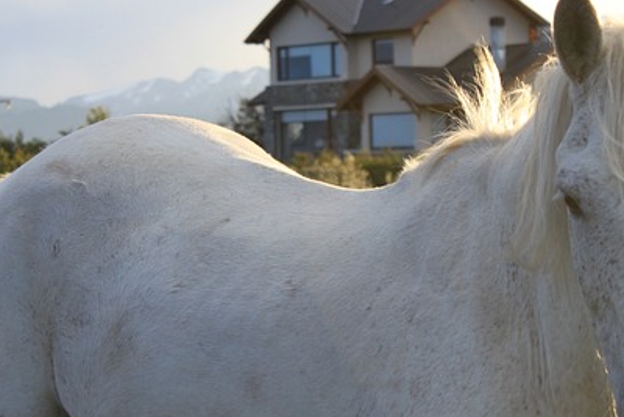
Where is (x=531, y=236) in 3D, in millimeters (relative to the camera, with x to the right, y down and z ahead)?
(467, 59, 2391)

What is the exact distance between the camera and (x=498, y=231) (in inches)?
102

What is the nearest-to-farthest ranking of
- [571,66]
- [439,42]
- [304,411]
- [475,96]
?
1. [571,66]
2. [304,411]
3. [475,96]
4. [439,42]

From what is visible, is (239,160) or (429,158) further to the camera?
(239,160)

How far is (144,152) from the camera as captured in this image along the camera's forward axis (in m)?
3.69

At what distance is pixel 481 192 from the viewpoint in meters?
2.73

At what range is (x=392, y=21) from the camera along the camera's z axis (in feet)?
142

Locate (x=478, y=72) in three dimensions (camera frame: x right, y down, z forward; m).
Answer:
(0.48, -0.39, 3.24)

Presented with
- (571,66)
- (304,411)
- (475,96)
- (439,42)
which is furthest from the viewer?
(439,42)

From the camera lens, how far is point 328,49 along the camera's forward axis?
4524 cm

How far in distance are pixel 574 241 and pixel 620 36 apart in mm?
438

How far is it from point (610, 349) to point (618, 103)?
1.58 feet

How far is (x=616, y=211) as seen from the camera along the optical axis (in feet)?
6.96

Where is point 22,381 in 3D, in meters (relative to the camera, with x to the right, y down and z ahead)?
(-0.91, 0.55, 3.60)

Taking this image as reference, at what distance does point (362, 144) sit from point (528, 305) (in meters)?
39.9

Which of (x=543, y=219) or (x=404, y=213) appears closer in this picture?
(x=543, y=219)

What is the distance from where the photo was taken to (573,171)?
2.19m

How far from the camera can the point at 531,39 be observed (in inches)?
1763

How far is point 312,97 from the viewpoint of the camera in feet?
149

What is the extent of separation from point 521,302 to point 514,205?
8.7 inches

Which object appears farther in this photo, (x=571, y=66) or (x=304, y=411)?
(x=304, y=411)

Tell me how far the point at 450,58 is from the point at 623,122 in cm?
4220

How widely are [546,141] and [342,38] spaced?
4232cm
